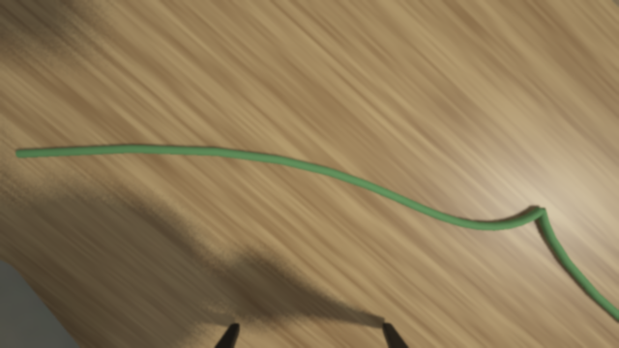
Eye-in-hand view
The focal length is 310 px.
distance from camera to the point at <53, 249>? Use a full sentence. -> The point at <53, 249> lies at roughly 14.7 cm from the camera.
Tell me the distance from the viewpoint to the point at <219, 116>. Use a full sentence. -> Judging by eye, the point at <219, 116> is 13.7 cm from the camera.
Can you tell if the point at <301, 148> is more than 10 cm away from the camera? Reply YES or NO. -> YES
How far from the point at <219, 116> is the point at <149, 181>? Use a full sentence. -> The real-world distance between the point at <149, 181> and the point at <219, 116> is approximately 4.4 cm.
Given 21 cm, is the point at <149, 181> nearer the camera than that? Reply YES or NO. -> YES
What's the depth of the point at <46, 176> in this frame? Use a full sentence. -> The point at <46, 176> lies at roughly 14.2 cm from the camera.
